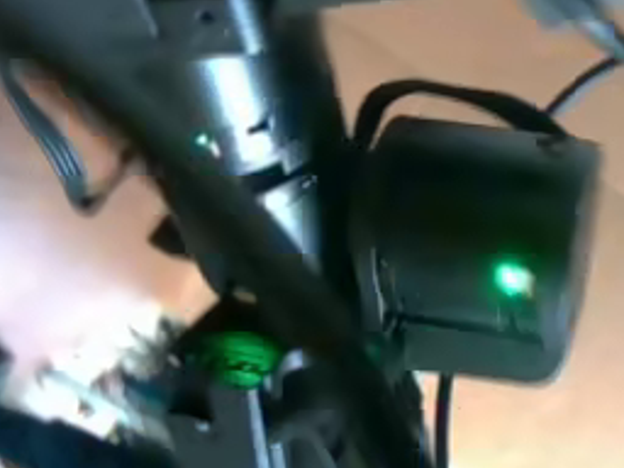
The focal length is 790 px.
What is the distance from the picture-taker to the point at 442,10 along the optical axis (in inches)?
35.17

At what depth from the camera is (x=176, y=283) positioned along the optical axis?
3.353ft

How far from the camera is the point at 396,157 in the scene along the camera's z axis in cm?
20.9

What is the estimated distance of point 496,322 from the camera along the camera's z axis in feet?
0.671

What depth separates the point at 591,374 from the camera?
2.974ft

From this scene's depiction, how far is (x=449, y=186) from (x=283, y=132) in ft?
0.144

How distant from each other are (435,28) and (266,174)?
73.6cm

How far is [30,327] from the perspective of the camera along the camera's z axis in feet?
2.399

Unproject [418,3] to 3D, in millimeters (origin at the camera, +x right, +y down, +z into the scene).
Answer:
(120, -255, 901)

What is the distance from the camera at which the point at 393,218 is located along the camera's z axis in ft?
0.674

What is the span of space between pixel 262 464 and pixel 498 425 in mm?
764

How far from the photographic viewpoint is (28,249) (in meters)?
0.656

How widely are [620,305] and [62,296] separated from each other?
22.99 inches

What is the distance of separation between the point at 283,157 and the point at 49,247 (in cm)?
51.3

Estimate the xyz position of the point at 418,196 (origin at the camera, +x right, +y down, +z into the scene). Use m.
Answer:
(0.027, -0.010, 0.202)

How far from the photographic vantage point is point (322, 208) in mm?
221

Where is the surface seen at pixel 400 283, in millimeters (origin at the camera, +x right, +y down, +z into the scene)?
(24, 13, 210)
